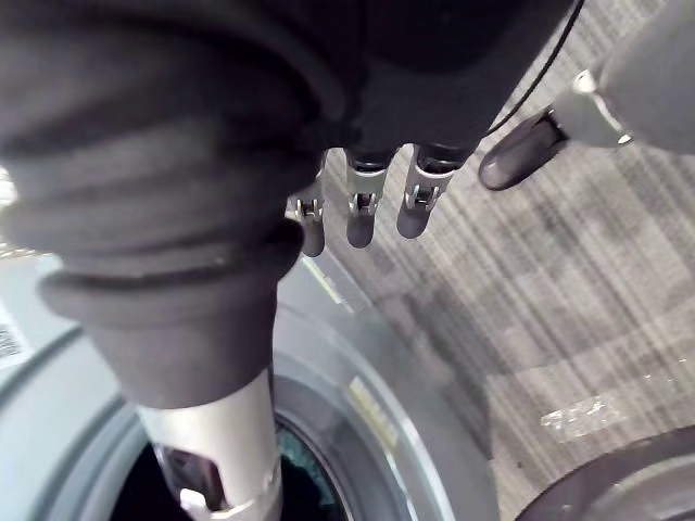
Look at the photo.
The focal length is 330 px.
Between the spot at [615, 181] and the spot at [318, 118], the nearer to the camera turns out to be the spot at [318, 118].
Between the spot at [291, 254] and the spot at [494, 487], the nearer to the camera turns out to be the spot at [291, 254].
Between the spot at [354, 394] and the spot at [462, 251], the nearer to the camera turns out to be the spot at [354, 394].
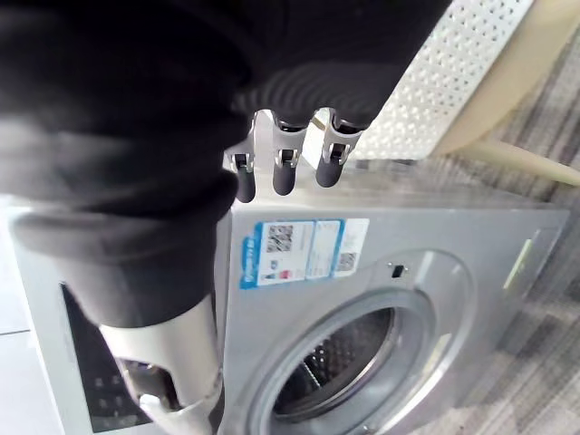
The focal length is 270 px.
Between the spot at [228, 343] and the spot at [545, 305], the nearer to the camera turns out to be the spot at [228, 343].
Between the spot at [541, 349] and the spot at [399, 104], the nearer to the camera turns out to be the spot at [399, 104].
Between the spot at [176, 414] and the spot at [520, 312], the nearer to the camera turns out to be the spot at [176, 414].
